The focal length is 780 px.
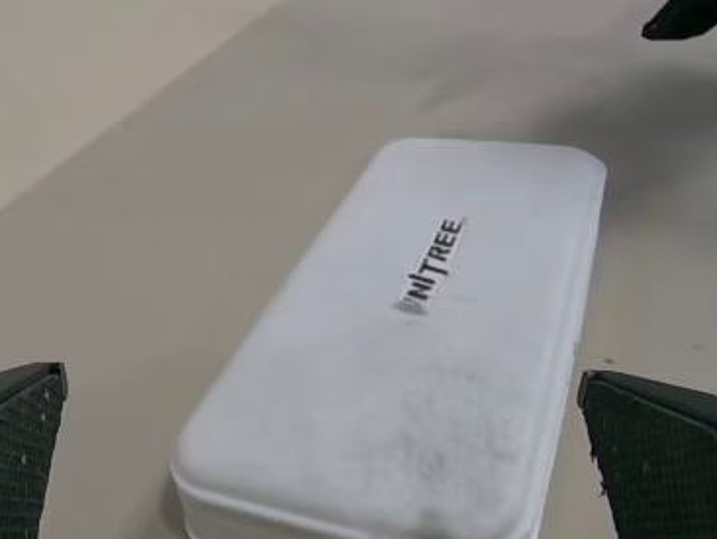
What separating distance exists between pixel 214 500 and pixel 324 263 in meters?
0.089

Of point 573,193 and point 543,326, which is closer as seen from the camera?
point 543,326

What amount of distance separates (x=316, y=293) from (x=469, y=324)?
4.3cm

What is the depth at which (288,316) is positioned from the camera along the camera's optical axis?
0.674 ft

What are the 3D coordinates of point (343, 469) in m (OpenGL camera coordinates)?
(-0.003, -0.042, -0.158)

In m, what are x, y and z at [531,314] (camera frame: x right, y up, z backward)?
(0.044, -0.012, -0.203)

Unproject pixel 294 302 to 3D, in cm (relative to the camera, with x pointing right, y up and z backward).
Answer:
(-1.8, -0.9, -21.1)

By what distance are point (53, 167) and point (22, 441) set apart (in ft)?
1.122

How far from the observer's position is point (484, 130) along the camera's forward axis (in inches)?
14.43

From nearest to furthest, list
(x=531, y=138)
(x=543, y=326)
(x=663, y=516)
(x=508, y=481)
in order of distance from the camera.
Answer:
(x=663, y=516) → (x=508, y=481) → (x=543, y=326) → (x=531, y=138)

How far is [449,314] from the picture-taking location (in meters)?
0.204

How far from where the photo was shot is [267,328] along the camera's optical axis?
0.201 meters

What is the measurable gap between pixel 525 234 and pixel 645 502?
6.09 inches

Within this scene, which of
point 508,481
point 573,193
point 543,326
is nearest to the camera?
point 508,481

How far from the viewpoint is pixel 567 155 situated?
0.918 ft

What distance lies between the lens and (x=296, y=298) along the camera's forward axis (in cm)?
21.3

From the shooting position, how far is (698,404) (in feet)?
0.278

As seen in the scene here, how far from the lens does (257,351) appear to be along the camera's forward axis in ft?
0.629

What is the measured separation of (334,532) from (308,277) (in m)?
0.088

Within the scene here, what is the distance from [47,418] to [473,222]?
0.173 m

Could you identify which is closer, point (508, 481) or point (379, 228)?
point (508, 481)

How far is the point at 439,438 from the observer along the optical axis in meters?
0.164
